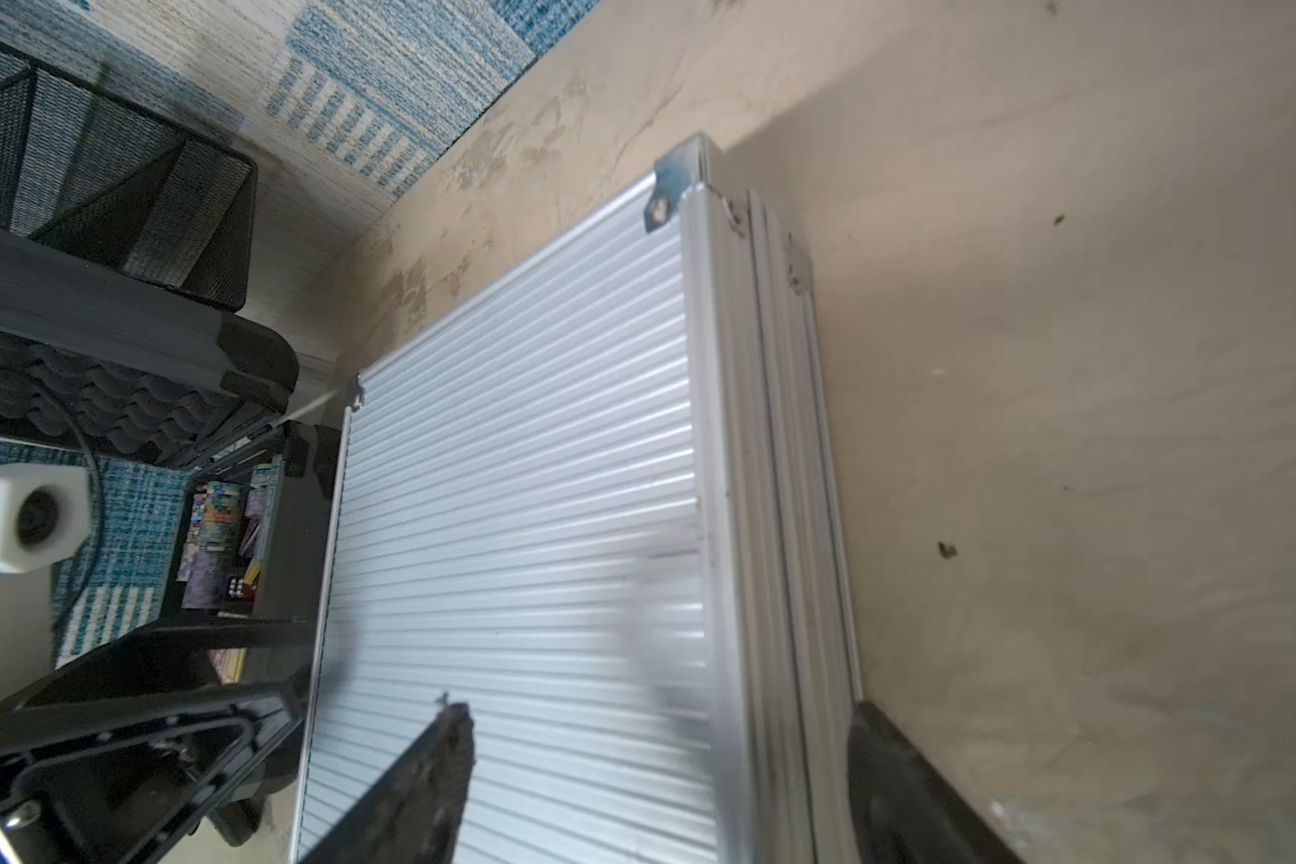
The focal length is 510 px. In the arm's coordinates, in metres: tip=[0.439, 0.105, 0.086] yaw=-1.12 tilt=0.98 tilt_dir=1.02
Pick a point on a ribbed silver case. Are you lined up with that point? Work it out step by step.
Ribbed silver case: pixel (585, 550)
Going straight down, the gripper lands at: (692, 729)
Offset right in the picture ≈ -0.032 m
Offset up in the picture ≈ 0.035 m
Picture right, in the arm's axes = (cos(yaw), sin(yaw)) = (cos(-1.12), sin(-1.12)) = (0.436, -0.900)
Picture up, in the arm's axes = (-sin(yaw), cos(yaw)) = (0.900, 0.436)
Move = offset right × picture right + offset up × picture up = -0.032 × (0.436, -0.900) + 0.035 × (0.900, 0.436) = (0.018, 0.044) m
Target = tip + move = (0.439, 0.105) + (0.018, 0.044) = (0.457, 0.149) m
Distance to move = √(0.018² + 0.044²) = 0.048 m
Lined up (within 0.02 m)? 0.048 ≥ 0.02, so no
